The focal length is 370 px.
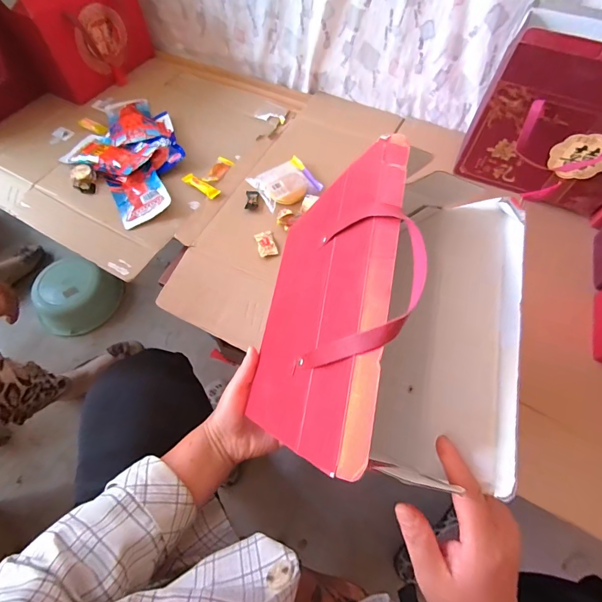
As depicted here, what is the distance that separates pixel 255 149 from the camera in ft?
2.464

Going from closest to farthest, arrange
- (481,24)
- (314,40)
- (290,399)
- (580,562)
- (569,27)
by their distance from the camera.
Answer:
(290,399)
(569,27)
(481,24)
(314,40)
(580,562)

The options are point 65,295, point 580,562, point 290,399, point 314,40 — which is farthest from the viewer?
point 65,295

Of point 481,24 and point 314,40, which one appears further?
point 314,40

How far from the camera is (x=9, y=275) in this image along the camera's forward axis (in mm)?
1093

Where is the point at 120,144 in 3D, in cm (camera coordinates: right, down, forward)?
(-37.4, -32.6, 72.2)

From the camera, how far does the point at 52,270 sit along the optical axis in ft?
3.471

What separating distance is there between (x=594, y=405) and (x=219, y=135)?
81.8 centimetres

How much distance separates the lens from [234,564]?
368mm

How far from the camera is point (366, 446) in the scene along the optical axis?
0.237 meters

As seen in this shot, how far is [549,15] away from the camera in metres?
0.539

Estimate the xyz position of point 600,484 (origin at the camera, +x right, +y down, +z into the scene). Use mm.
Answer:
(397, 240, 513)

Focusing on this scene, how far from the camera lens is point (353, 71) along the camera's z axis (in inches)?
30.38

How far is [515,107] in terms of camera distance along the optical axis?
577 mm

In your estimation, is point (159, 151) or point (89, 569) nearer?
point (89, 569)

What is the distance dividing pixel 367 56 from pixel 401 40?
0.077 meters

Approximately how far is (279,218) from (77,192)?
0.400m

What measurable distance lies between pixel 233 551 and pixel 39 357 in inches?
36.63

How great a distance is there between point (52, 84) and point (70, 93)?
4.4cm

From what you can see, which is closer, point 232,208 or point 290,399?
point 290,399

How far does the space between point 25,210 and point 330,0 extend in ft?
2.358

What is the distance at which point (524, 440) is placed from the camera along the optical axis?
1.938 ft

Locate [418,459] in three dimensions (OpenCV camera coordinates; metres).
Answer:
(0.104, 0.139, 0.340)
